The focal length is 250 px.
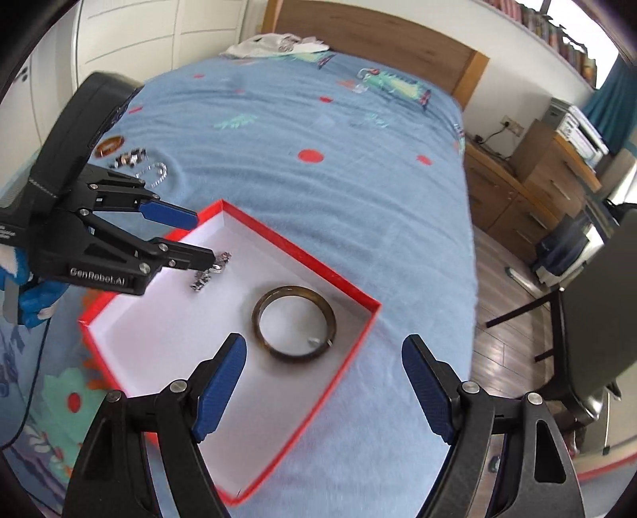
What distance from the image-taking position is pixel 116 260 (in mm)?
95

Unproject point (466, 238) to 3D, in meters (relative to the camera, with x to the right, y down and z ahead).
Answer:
(0.272, -0.065, 0.410)

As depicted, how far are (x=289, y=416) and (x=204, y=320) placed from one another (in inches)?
4.54

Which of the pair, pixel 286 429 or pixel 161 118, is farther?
pixel 161 118

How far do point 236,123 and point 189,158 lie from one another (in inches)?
6.29

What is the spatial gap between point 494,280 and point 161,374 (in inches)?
56.00

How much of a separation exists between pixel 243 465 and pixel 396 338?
18.9 cm

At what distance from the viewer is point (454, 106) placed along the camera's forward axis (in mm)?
945

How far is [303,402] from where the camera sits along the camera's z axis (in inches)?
7.25

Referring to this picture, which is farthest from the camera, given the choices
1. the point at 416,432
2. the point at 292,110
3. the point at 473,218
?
the point at 473,218

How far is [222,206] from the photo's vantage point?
0.250 m

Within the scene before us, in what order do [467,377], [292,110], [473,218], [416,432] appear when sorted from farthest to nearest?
[473,218] → [292,110] → [467,377] → [416,432]

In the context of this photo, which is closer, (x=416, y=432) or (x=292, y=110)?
(x=416, y=432)

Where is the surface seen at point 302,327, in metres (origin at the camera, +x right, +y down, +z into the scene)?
(-0.020, 0.051, 0.223)

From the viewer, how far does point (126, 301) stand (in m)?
0.186

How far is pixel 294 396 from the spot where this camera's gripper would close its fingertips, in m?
0.092

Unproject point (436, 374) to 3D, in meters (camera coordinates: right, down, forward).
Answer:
(0.041, 0.037, 0.077)

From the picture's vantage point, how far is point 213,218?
9.92 inches

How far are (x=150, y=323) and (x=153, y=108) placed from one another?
1.967 feet

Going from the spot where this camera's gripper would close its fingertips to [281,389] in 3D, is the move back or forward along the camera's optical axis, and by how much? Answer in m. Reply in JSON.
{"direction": "forward", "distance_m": 0.059}

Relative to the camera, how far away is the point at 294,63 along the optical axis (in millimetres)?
900

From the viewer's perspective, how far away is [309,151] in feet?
1.336

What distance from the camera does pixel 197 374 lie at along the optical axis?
0.078 m

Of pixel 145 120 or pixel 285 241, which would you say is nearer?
pixel 285 241

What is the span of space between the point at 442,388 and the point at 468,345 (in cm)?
26.3

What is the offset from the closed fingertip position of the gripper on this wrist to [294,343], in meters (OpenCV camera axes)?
(-0.028, 0.027, 0.084)

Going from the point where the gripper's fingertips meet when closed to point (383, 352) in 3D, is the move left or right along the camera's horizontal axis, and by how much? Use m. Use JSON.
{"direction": "right", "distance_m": 0.057}
